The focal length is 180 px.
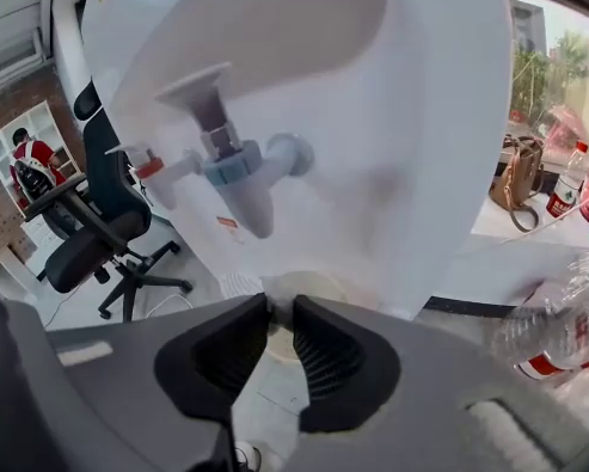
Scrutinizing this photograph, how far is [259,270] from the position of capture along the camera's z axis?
23.2 centimetres

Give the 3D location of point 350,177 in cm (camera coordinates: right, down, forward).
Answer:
(3.2, -3.3, 9.7)

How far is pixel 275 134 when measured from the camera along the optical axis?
0.309 ft

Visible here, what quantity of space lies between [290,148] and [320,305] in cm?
9.0

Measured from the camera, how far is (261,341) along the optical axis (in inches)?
4.08

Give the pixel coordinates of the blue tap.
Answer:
(238,177)

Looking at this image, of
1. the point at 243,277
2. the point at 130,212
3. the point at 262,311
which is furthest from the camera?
the point at 130,212

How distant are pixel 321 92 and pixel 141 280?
1.130 m

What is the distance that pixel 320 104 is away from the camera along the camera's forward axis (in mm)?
75

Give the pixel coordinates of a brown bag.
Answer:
(516, 182)

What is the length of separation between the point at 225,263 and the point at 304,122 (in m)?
0.241

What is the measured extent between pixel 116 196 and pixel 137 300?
64.4 cm

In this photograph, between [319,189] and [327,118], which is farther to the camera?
[319,189]

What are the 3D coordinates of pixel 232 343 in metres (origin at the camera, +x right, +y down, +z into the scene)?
(-0.026, 0.047, 0.072)

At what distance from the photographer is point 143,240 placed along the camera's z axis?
3.870 feet

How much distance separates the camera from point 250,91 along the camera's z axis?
0.079 m

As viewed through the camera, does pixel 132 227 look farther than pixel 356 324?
Yes

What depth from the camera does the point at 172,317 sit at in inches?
2.47

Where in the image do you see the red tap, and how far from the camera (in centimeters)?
[151,165], 11.1 centimeters

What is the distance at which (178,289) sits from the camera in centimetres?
83.7
